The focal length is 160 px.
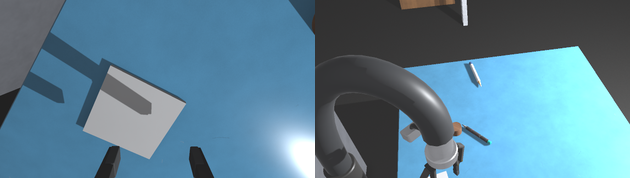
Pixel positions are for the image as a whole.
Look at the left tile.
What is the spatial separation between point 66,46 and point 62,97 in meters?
0.052

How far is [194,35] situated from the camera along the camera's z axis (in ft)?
0.445

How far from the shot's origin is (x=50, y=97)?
0.525ft

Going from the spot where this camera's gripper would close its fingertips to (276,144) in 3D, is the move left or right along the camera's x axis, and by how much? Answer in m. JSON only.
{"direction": "right", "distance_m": 0.135}

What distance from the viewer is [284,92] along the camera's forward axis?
15.2 centimetres

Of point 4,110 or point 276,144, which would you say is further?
point 4,110

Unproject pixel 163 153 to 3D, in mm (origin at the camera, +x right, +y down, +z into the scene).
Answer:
(7, 76, 182)

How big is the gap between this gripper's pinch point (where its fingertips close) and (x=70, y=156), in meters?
0.113

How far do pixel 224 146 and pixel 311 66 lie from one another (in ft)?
0.372

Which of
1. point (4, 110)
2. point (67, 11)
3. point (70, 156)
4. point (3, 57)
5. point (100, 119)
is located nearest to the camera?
point (67, 11)

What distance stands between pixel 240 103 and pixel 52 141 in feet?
0.692

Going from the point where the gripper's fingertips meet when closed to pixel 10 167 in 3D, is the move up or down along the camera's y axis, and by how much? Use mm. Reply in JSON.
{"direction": "down", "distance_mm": 41}

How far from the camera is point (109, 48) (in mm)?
141

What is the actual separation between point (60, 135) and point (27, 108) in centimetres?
4.4

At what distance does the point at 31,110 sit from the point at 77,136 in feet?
0.177

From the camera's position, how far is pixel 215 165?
7.32 inches

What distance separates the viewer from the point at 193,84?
15.1 cm

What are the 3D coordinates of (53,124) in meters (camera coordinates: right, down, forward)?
(-0.114, 0.040, 0.172)

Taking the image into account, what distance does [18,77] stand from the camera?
0.753 metres

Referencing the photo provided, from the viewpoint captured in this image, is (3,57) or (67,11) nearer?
(67,11)

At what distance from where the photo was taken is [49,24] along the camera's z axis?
2.260 ft

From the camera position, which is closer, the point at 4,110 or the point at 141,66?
the point at 141,66

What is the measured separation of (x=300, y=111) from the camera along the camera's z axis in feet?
0.519

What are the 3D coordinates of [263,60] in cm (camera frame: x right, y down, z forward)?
(9.6, -2.6, 14.2)

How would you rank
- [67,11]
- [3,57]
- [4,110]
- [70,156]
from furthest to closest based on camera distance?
1. [4,110]
2. [3,57]
3. [70,156]
4. [67,11]

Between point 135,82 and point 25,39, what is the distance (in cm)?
72.0

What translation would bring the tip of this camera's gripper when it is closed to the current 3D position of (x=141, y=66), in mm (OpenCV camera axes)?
(-13, -79, 4)
